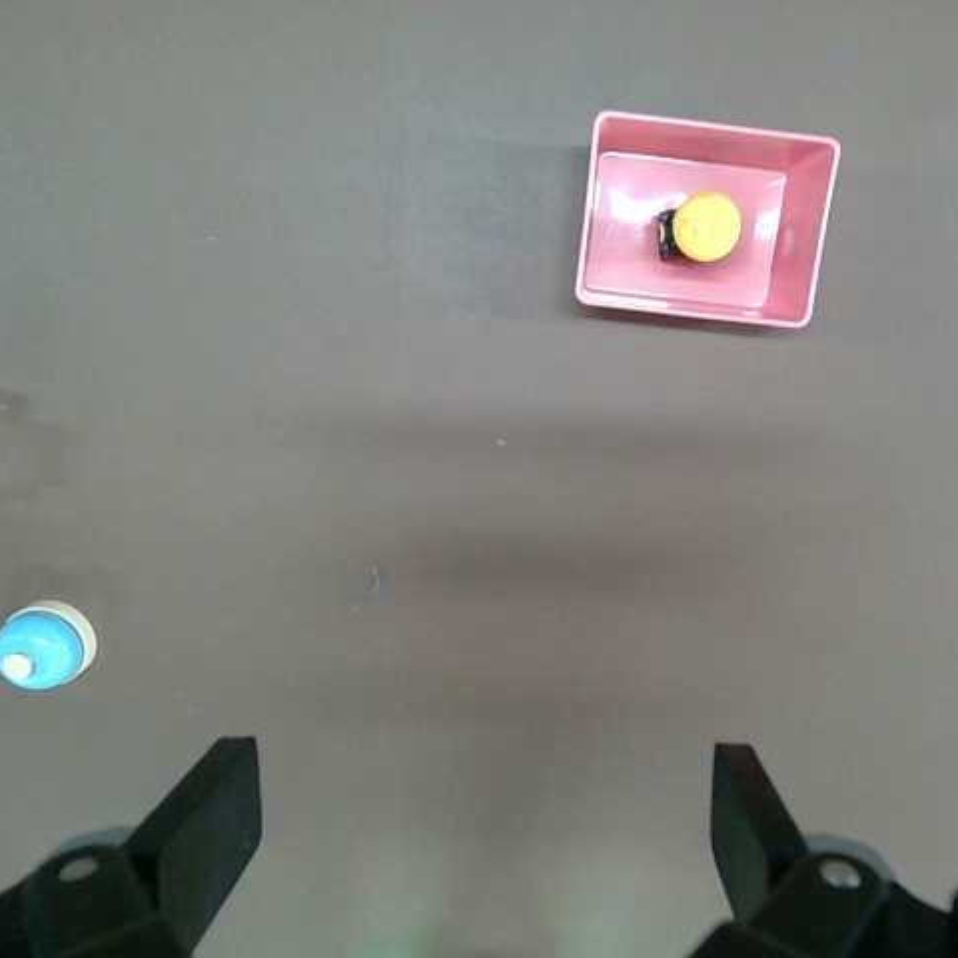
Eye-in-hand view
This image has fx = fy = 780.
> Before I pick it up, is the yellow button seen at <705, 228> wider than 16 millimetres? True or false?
True.
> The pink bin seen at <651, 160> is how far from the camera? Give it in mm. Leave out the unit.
510
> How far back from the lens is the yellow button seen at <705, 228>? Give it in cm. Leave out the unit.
44.3
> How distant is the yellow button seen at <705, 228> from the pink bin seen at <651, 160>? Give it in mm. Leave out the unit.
98
